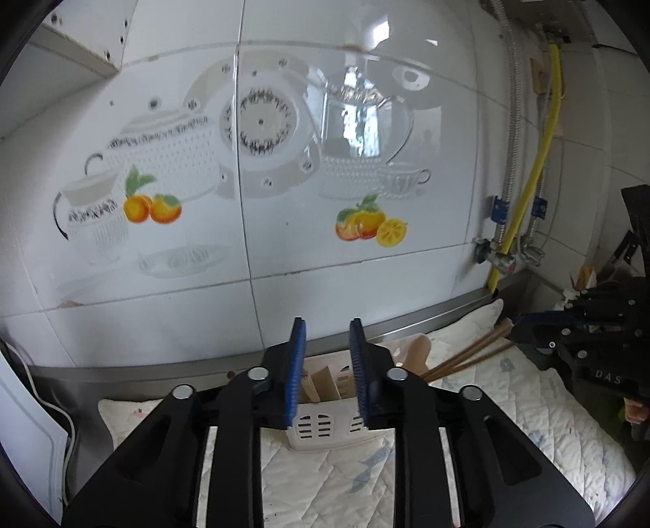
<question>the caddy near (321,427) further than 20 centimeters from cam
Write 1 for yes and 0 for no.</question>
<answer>1</answer>
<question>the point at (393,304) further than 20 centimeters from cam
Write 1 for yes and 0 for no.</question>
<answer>1</answer>
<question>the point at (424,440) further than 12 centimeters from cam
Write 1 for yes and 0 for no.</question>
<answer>0</answer>
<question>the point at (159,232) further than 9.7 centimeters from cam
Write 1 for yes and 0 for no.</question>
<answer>1</answer>
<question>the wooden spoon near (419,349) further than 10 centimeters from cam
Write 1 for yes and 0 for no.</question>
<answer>1</answer>
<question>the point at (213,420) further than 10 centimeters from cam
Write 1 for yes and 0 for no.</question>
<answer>0</answer>
